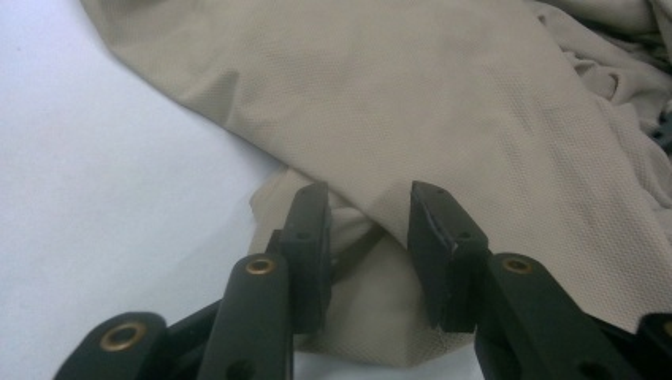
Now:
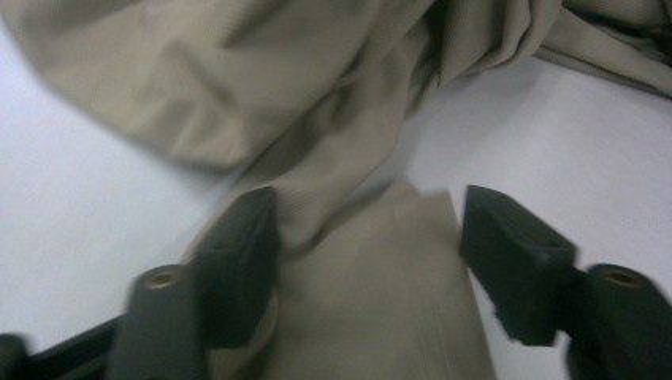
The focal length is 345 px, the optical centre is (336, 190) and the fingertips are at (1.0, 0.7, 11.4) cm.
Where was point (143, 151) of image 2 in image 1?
[197, 117]
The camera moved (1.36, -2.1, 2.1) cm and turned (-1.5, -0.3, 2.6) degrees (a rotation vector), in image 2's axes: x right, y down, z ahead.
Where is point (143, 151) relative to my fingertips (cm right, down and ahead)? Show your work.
In image 1: (197, 117)
Lens distortion: small
Without the rotation = (197, 117) rotated by (1.5, 0.3, -2.6) degrees = (195, 114)
Shift in x = 195 - 143 = 52 px
Pixels from centre = 195 - 336 = -141 px
Depth = (focal length × move right - pixels from centre × move ahead) / shift = (345 × 1.36 - (-141) × 2.1) / 52 = (469.2 - (-296.1)) / 52 = 765.3 / 52 = 14.7 cm
Right of the camera = (x - centre x) × depth / focal length = (143 - 336) × 14.7 / 345 = -8.2 cm
Down from the camera = (y - centre y) × depth / focal length = (151 - 190) × 14.7 / 345 = -1.7 cm
Offset = (right, down, depth) - fingertips = (-8.2, -1.7, 14.7) - (1.0, 0.7, 11.4) = (-9.2, -2.4, 3.3) cm
Between the fingers? no
